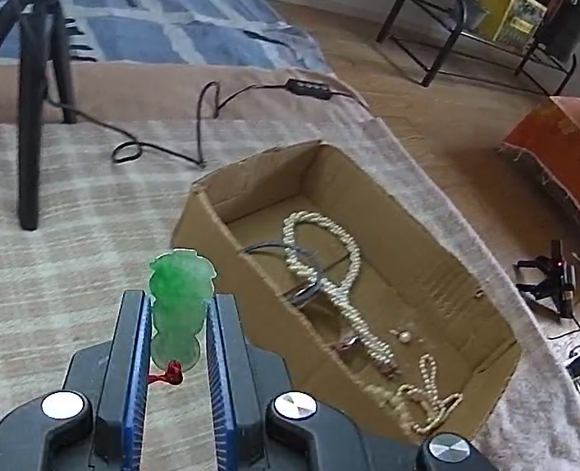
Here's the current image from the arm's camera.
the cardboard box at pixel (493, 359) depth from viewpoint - 40.6cm
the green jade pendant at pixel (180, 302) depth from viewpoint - 11.7cm
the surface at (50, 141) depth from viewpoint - 38.8cm
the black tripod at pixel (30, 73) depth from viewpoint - 29.0cm
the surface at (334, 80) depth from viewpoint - 71.2cm
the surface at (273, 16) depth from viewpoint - 85.0cm
